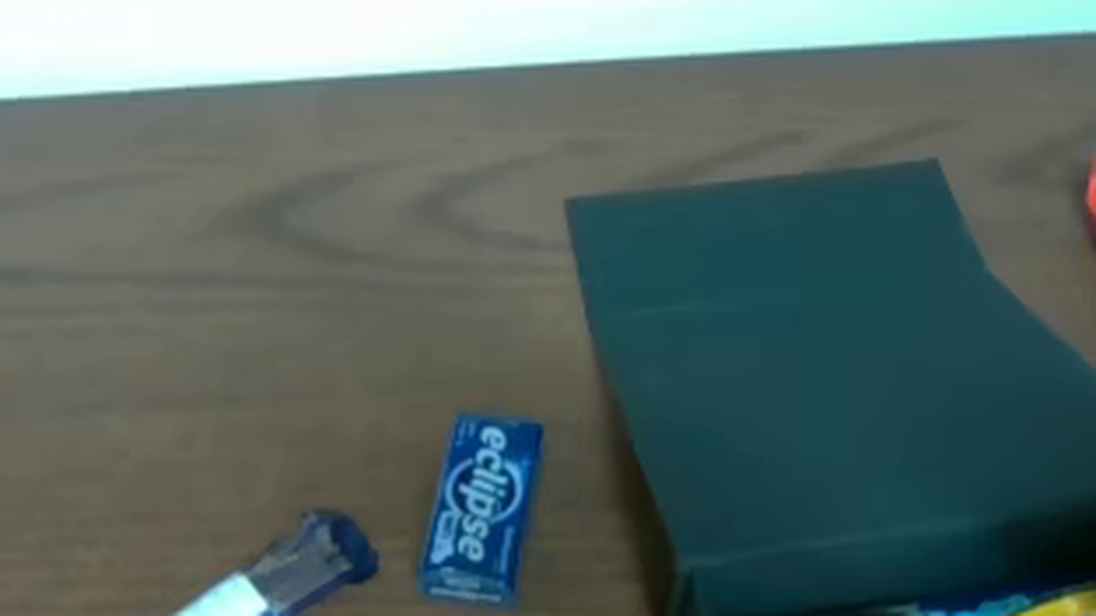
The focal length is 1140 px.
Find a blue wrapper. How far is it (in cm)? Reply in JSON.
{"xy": [481, 516], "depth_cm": 45.8}
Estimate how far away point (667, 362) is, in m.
0.503
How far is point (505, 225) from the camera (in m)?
0.570
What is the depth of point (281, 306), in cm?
53.8
